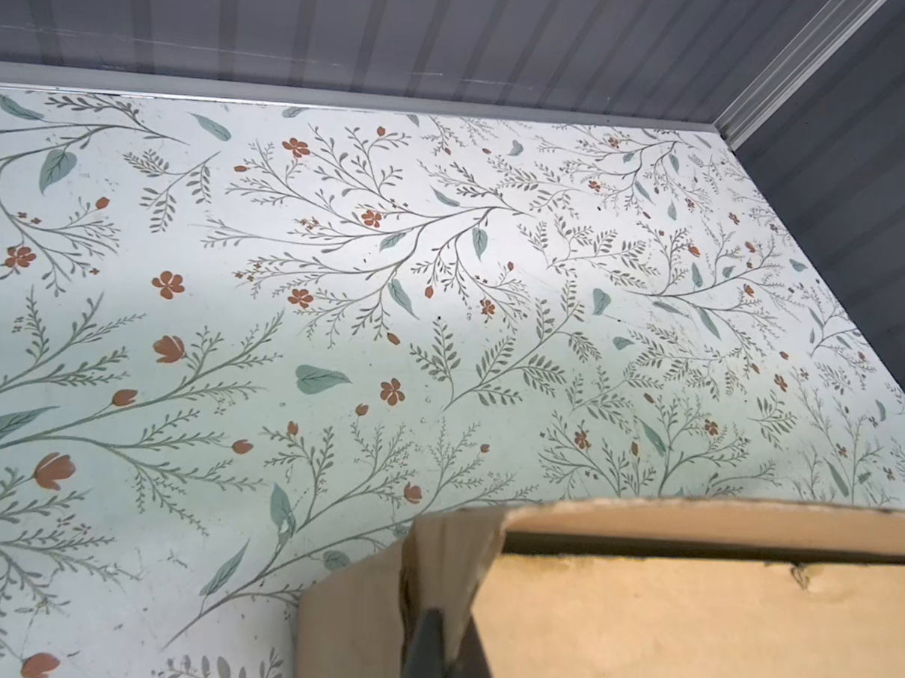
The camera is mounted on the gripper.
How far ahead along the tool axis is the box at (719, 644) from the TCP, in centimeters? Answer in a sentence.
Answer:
The approach-axis offset between the TCP and the box at (719, 644) is 2.0 cm.
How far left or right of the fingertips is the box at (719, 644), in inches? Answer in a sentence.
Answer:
I need to move sideways to line up with the box at (719, 644), and the move is 2.8 in right.
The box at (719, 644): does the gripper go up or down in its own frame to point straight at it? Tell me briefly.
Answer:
Shift down.
